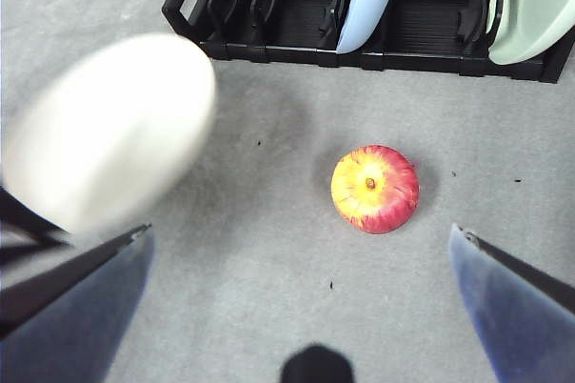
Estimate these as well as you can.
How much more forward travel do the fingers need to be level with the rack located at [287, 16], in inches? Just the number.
16.9
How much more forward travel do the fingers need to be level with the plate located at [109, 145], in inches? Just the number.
8.4
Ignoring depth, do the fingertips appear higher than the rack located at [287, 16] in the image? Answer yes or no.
no
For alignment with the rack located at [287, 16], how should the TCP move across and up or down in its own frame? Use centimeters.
2.9 to the left / 3.8 up
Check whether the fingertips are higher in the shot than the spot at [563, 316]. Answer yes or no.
yes
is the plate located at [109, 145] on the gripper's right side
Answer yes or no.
no
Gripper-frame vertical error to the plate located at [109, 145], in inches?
1.9 down
